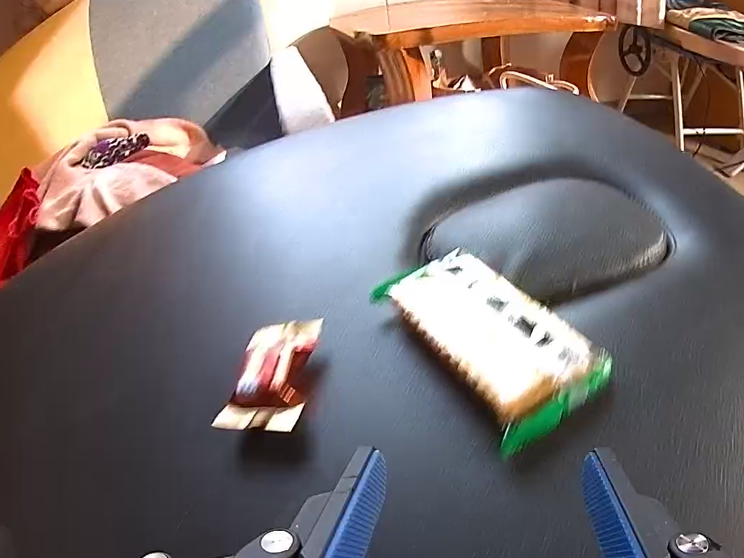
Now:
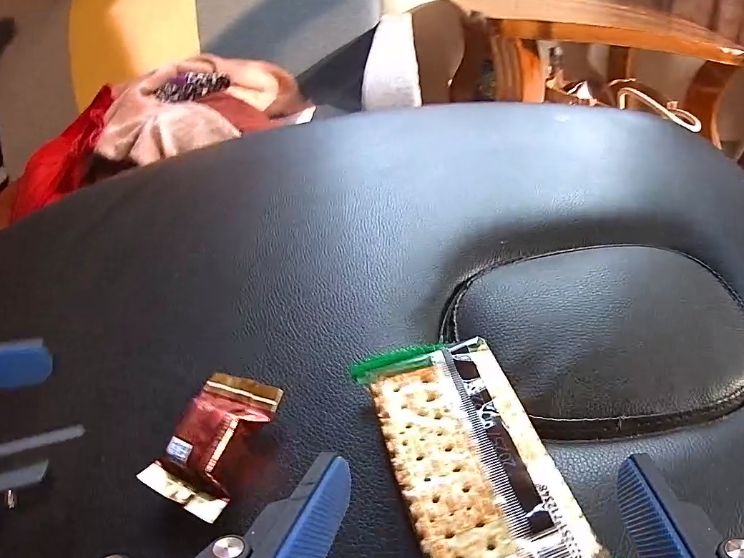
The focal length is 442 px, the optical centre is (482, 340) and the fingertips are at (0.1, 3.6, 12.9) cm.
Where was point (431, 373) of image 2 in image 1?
[430, 279]
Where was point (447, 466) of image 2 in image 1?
[465, 330]
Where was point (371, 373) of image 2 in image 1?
[385, 292]
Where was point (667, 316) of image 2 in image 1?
[587, 218]
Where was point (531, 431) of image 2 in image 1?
[518, 293]
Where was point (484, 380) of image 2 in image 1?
[472, 274]
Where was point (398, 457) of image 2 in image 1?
[428, 333]
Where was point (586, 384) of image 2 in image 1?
[542, 268]
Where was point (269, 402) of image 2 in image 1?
[312, 333]
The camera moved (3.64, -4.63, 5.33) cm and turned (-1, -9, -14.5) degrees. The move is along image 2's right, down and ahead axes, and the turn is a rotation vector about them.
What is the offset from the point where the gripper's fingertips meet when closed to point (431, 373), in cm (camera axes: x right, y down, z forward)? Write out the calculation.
In image 1: (430, 279)
Lens distortion: small
Without the rotation = (430, 279) rotated by (1, 9, 14.5) degrees = (517, 269)
Parallax in y = 269 − 373 = -104 px
Pixels from centre = 269 − 340 = -71 px
Depth = (focal length × move down − pixels from centre × move ahead) ÷ parallax = (442 × (-4.63) − (-71) × 5.33) ÷ (-104) = (-2046.46 − (-378.43)) ÷ (-104) = -1668.03 ÷ (-104) = 16.0 cm
Right of the camera = (x − centre x) × depth ÷ focal length = (431 − 482) × 16.0 ÷ 442 = -1.8 cm
Down from the camera = (y − centre y) × depth ÷ focal length = (373 − 340) × 16.0 ÷ 442 = 1.2 cm
Offset = (right, down, depth) − fingertips = (-1.8, 1.2, 16.0) − (0.1, 3.6, 12.9) = (-1.9, -2.4, 3.1) cm
Between the fingers? no
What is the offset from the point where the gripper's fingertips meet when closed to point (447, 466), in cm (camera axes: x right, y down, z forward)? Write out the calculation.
In image 1: (465, 330)
Lens distortion: small
Without the rotation = (465, 330) rotated by (1, 9, 14.5) degrees = (538, 327)
Parallax in y = 327 − 466 = -139 px
Pixels from centre = 327 − 340 = -13 px
Depth = (focal length × move down − pixels from centre × move ahead) ÷ parallax = (442 × (-4.63) − (-13) × 5.33) ÷ (-139) = (-2046.46 − (-69.29)) ÷ (-139) = -1977.17 ÷ (-139) = 14.2 cm
Right of the camera ≈ -1.2 cm
Down from the camera ≈ 4.2 cm
Offset = (right, down, depth) − fingertips = (-1.2, 4.2, 14.2) − (0.1, 3.6, 12.9) = (-1.3, 0.6, 1.3) cm
Between the fingers? maybe
